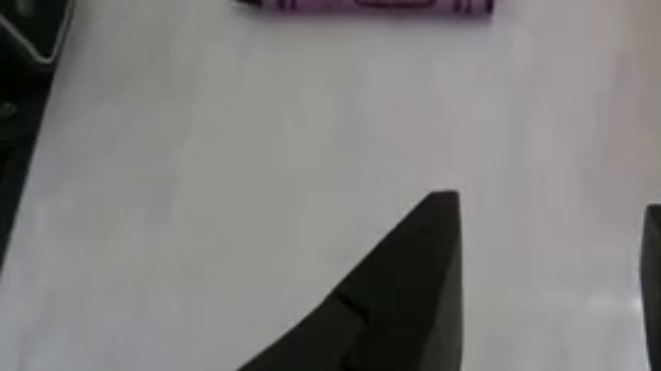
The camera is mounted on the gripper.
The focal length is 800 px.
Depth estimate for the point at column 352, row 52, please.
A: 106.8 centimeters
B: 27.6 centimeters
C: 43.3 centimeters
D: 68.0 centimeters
B
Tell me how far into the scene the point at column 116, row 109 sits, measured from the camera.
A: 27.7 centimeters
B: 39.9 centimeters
A
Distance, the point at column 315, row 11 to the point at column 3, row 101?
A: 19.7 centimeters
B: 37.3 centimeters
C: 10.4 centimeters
C
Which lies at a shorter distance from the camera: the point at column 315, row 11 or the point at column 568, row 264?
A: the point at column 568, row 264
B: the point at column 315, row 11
A
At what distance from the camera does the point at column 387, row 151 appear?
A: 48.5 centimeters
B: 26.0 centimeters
B
